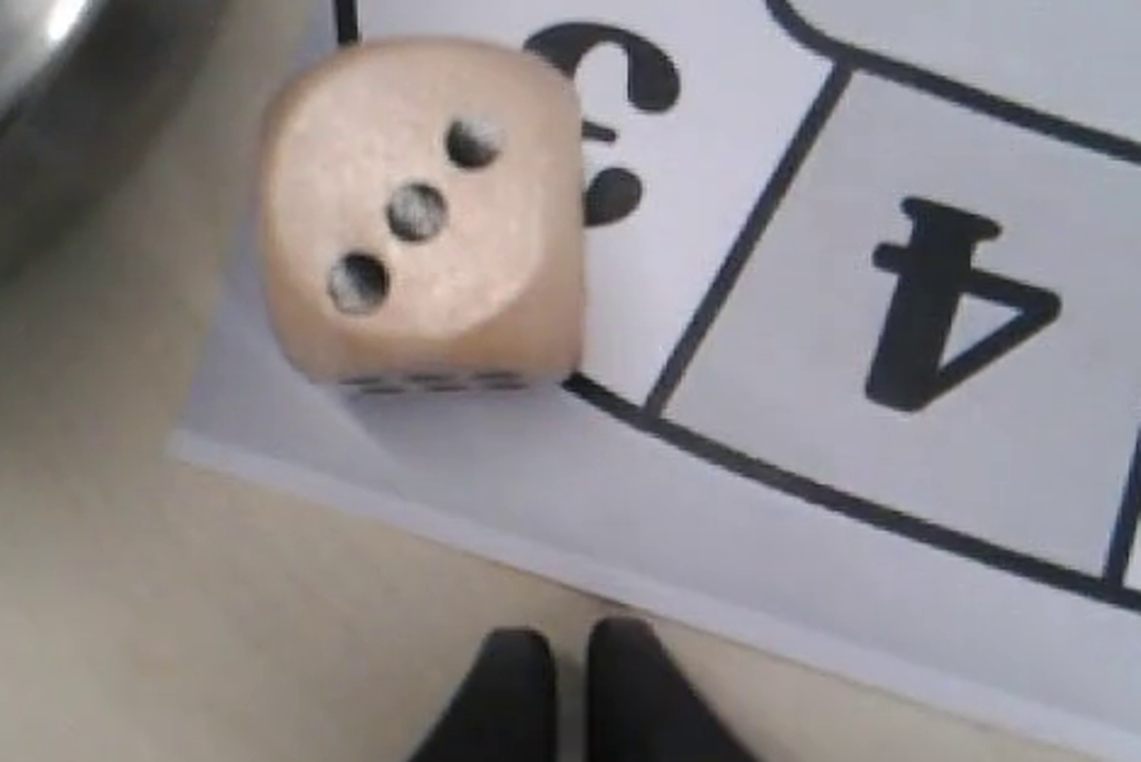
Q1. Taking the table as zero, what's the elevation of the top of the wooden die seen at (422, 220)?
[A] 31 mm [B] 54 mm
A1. [A] 31 mm

